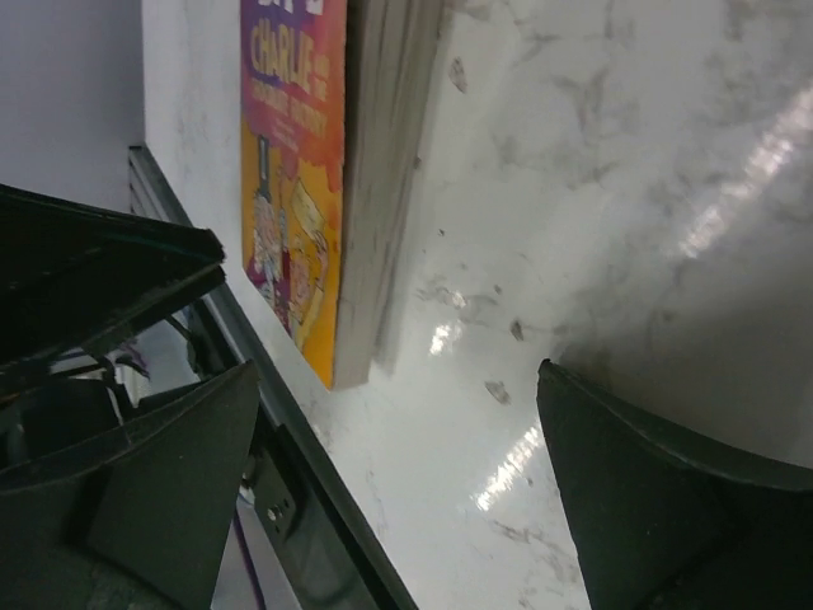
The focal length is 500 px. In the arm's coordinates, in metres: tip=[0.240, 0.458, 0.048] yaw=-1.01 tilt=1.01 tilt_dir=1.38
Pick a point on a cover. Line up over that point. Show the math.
Cover: pixel (292, 38)
Spot straight below the gripper: (481, 347)
Gap right in the picture: about -0.076 m
Gap up in the picture: about 0.109 m
Picture right, in the arm's axes = (cos(yaw), sin(yaw)) = (cos(-1.01), sin(-1.01)) = (0.532, -0.847)
Picture up, in the arm's axes = (-sin(yaw), cos(yaw)) = (0.847, 0.532)
Move = gap right * picture right + gap up * picture up = -0.076 * (0.532, -0.847) + 0.109 * (0.847, 0.532) = (0.052, 0.122) m
Goal = tip + move = (0.240, 0.458) + (0.052, 0.122) = (0.292, 0.580) m
Distance to move = sqrt(0.052^2 + 0.122^2) = 0.133 m
Already lined up (within 0.02 m)? 0.133 >= 0.02, so no
